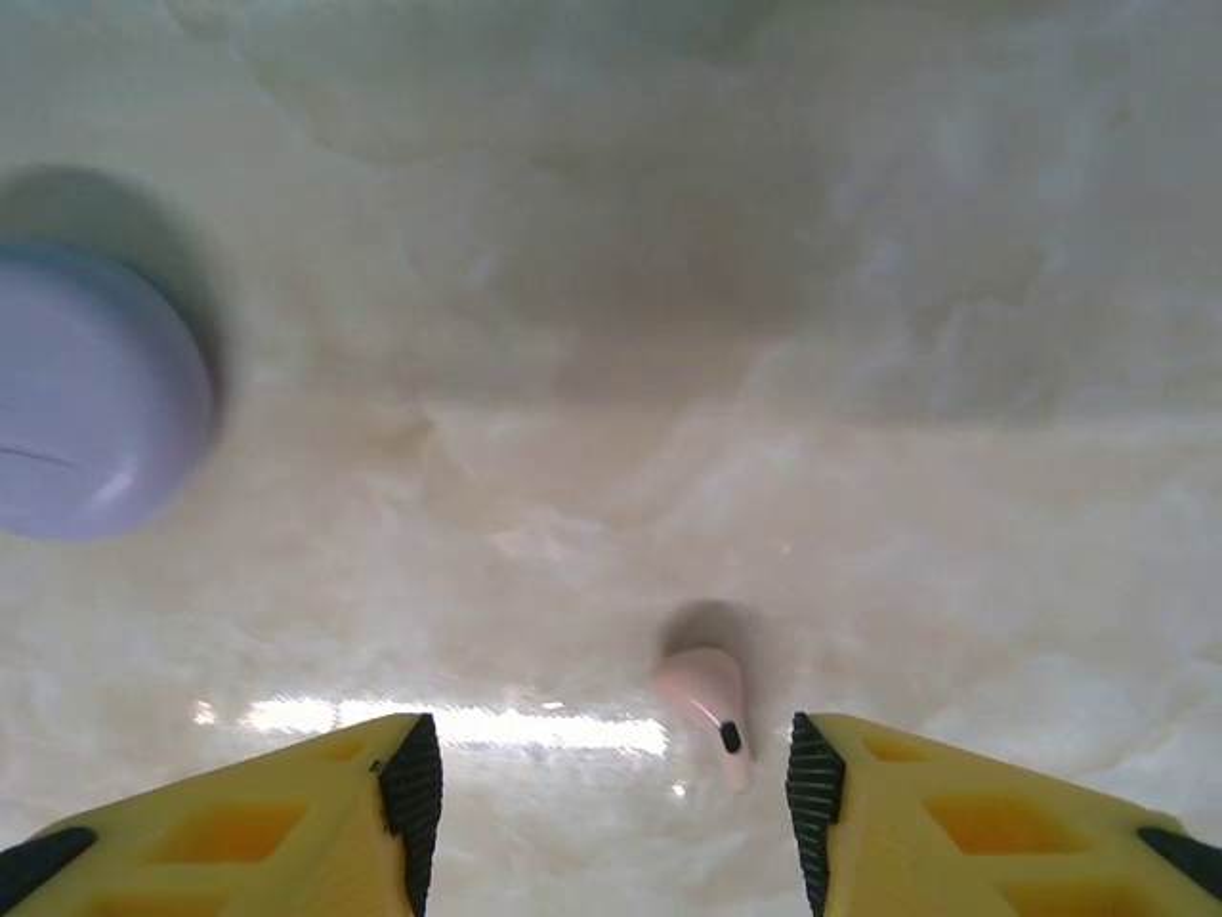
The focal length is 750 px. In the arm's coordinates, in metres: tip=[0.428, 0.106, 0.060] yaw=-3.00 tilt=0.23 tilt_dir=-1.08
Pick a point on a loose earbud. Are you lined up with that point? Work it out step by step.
Loose earbud: pixel (703, 692)
Where the gripper would land: (634, 595)
Gap right in the image ~ 0.013 m
Gap up in the image ~ -0.014 m
Image right, in the arm's axes = (cos(yaw), sin(yaw)) = (cos(-3.00), sin(-3.00)) = (-0.990, -0.141)
Image up, in the arm's axes = (-sin(yaw), cos(yaw)) = (0.141, -0.990)
Move = gap right * image right + gap up * image up = 0.013 * (-0.990, -0.141) + (-0.014) * (0.141, -0.990) = (-0.015, 0.012) m
New position = tip + move = (0.428, 0.106) + (-0.015, 0.012) = (0.413, 0.118) m
Length of the move = sqrt((-0.015)**2 + 0.012**2) = 0.019 m
Lined up (within 0.02 m)? 0.019 < 0.02, so yes
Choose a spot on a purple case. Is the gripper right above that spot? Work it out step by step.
Purple case: pixel (86, 390)
Where the gripper would land: (634, 595)
Gap right in the image ~ -0.083 m
Gap up in the image ~ 0.041 m
Image right, in the arm's axes = (cos(yaw), sin(yaw)) = (cos(-3.00), sin(-3.00)) = (-0.990, -0.141)
Image up, in the arm's axes = (-sin(yaw), cos(yaw)) = (0.141, -0.990)
Move = gap right * image right + gap up * image up = -0.083 * (-0.990, -0.141) + 0.041 * (0.141, -0.990) = (0.088, -0.029) m
New position = tip + move = (0.428, 0.106) + (0.088, -0.029) = (0.516, 0.077) m
Length of the move = sqrt(0.088**2 + (-0.029)**2) = 0.093 m
Lined up (within 0.02 m)? 0.093 >= 0.02, so no
